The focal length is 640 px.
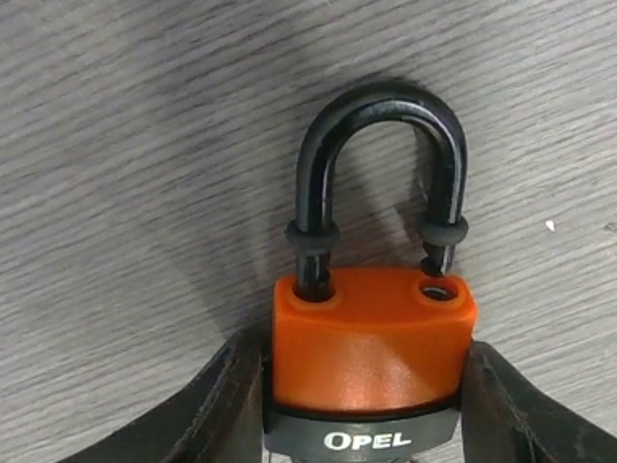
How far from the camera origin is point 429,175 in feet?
0.411

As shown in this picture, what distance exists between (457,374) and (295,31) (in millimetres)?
77

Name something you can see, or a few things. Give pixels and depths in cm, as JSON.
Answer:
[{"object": "shackle", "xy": [379, 127], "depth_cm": 11.8}, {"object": "orange lock", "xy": [373, 347], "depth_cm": 12.6}]

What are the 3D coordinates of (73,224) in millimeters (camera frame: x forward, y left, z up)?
(128, 45, 1)

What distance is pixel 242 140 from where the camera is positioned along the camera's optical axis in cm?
11.8

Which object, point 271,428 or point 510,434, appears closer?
point 510,434

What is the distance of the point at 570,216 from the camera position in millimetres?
134

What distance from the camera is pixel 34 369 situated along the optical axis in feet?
0.501

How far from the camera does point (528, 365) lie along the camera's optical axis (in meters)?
0.166

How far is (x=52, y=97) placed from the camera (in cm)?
11.2

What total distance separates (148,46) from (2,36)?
0.85 inches

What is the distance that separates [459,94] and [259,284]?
0.058 metres

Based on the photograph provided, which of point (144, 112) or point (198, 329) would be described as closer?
point (144, 112)

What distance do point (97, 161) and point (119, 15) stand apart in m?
0.027

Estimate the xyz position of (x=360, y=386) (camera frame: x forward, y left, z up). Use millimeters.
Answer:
(129, -11, -32)

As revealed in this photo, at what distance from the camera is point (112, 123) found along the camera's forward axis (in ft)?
0.378

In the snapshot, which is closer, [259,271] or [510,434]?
[510,434]

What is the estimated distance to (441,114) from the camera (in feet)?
0.369
